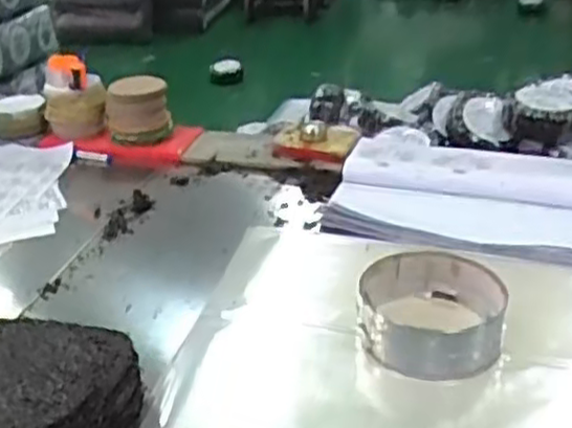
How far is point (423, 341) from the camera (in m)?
1.057
